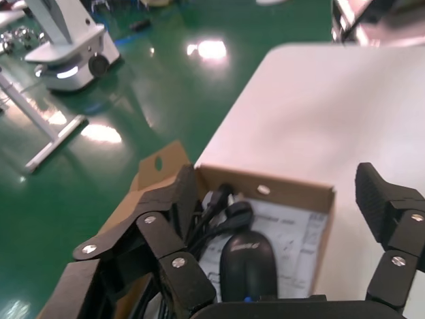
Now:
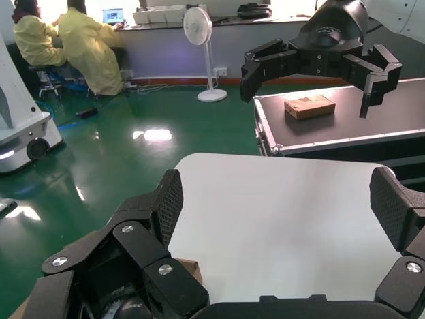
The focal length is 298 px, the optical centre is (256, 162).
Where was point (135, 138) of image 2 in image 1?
[190, 52]
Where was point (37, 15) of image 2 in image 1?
out of view
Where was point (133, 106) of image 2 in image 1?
[185, 16]
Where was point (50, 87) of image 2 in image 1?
[101, 1]
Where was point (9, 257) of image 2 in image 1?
[90, 171]
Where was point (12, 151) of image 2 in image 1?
[76, 68]
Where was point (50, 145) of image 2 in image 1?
[110, 61]
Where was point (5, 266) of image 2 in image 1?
[88, 179]
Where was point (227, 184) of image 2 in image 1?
[340, 81]
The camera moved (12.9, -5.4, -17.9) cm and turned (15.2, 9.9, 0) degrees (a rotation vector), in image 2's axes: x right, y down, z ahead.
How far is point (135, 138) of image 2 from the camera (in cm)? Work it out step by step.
In image 1: (190, 52)
Lens distortion: small
With the camera's turn undone = (190, 52) rotated by (-15.2, -9.9, 0) degrees = (139, 132)
Parallax in y = 132 - 138 = -6 px, too small to triangulate
Estimated depth: about 270.9 cm
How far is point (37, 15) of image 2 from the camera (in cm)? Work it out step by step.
In image 1: out of view, so can't triangulate
Estimated depth: about 310.8 cm
